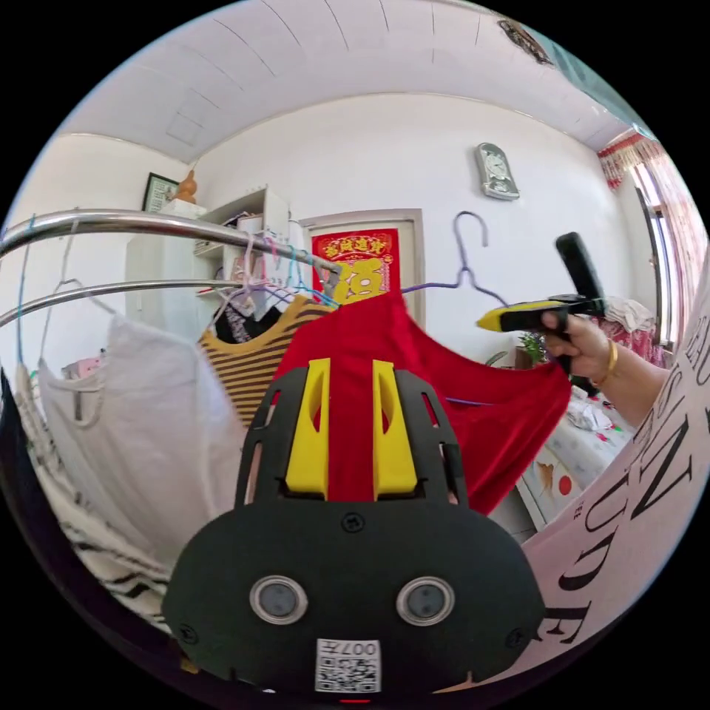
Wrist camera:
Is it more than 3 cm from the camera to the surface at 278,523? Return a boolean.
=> true
